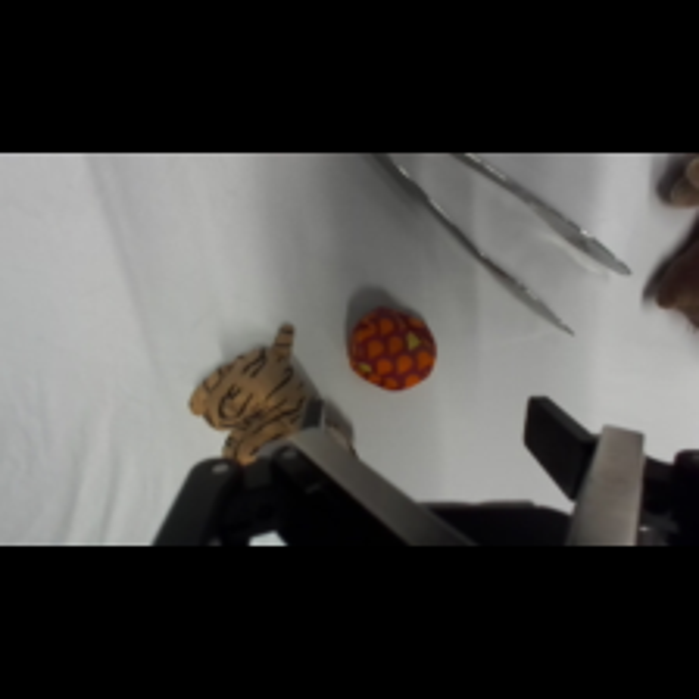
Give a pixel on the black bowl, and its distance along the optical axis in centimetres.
Not visible.
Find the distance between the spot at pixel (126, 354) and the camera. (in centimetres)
31.1 cm.
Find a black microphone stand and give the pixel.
Black microphone stand not found.
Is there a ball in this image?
Yes.
